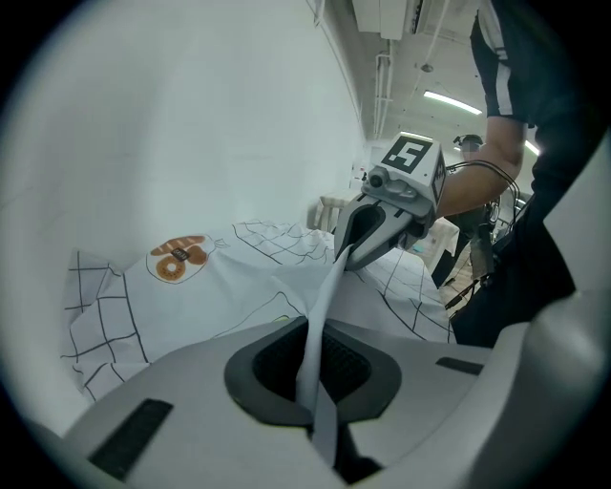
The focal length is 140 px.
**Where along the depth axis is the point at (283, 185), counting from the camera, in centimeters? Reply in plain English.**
Along the camera's viewing axis, the point at (283, 185) is 71.7 cm out.

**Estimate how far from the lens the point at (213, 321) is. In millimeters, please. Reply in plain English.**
Along the camera's viewing axis, the point at (213, 321) is 166 mm out.

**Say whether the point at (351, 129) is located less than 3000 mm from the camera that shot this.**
yes

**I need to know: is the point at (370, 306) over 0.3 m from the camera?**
no

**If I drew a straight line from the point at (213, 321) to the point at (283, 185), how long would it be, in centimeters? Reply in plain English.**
Measured in 3D, the distance from the point at (213, 321) to the point at (283, 185) is 68.9 cm.

